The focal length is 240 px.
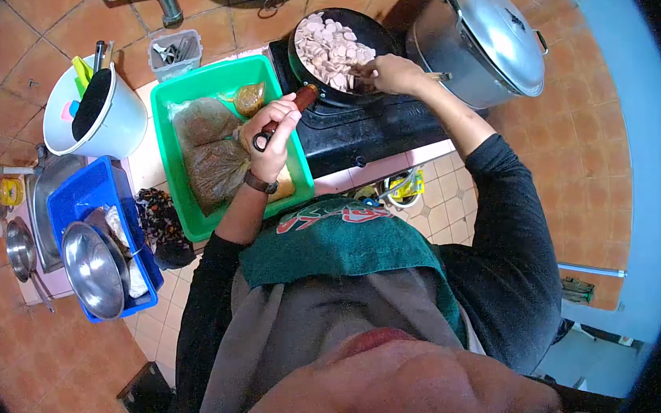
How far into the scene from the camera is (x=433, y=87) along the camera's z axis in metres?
0.32

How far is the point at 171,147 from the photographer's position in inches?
18.16

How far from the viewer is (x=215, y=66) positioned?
475 mm

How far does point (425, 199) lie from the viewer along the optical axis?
1.78 m

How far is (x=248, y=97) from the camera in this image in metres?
0.55

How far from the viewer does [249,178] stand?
359 millimetres

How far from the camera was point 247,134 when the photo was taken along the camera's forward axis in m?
0.32

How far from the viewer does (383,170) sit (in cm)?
70.7

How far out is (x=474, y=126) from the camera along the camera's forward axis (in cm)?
31.2

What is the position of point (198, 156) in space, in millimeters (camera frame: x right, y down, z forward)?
(-316, -119, 513)

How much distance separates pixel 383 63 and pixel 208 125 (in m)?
0.42

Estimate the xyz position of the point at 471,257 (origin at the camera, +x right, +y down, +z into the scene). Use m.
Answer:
(0.175, 0.065, 0.261)

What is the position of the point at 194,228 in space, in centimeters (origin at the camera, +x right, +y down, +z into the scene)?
(-29.9, 5.1, 47.8)

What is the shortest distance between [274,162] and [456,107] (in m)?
0.28
